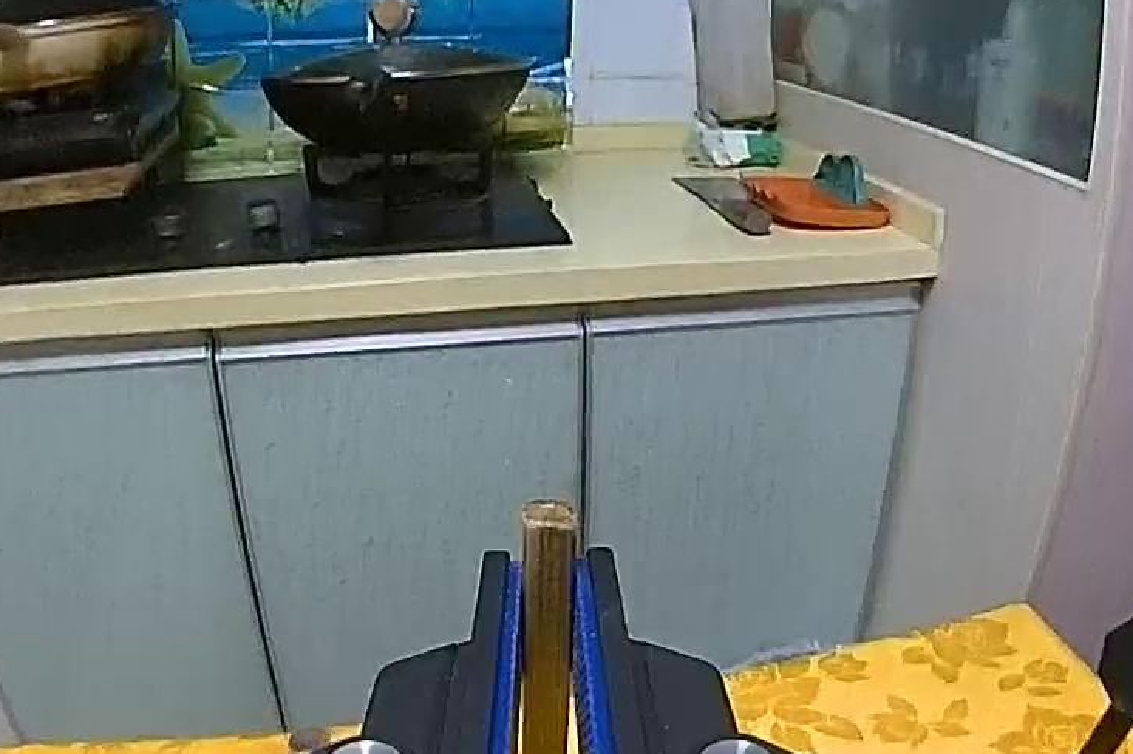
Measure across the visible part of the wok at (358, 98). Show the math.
True size ≈ 28.2 cm
Edge pixels: (268, 98), (515, 98)
Size in the image = 515 - 268 = 247 px
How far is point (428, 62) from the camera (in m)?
1.00
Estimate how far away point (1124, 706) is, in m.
0.13
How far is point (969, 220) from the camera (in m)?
0.90
